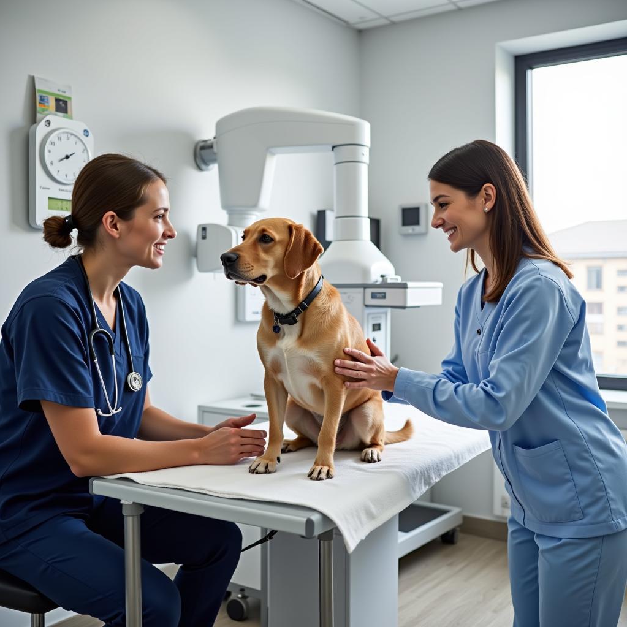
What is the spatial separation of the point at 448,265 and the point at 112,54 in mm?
1799

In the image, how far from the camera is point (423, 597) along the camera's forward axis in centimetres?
252

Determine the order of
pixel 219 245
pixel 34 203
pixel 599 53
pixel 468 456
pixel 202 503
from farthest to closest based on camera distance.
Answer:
pixel 599 53 → pixel 219 245 → pixel 34 203 → pixel 468 456 → pixel 202 503

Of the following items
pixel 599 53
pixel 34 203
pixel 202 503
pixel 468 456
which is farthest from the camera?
pixel 599 53

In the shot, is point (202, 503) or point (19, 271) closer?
point (202, 503)

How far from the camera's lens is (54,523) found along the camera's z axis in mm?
1365

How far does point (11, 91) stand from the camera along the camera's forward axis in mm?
2017

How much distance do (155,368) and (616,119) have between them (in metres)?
2.35

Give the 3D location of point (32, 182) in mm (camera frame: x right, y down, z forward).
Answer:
(-845, -393, 2052)

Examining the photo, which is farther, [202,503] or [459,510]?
[459,510]

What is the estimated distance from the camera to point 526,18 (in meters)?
3.10

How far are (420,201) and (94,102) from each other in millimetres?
1715

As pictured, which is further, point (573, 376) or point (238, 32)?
point (238, 32)

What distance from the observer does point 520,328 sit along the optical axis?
4.02 feet

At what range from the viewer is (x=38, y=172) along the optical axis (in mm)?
2048

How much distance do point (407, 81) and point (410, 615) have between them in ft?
8.10

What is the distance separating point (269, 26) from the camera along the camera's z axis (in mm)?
3017

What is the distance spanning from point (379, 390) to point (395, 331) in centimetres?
205

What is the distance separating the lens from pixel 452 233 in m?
1.43

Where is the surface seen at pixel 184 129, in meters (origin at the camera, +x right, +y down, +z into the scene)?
(-0.49, -0.70, 2.61)

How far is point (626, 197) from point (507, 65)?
0.84 m

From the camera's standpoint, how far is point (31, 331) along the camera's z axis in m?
1.31

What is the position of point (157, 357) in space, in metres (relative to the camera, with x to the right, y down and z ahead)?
(-0.58, 0.16, 2.52)
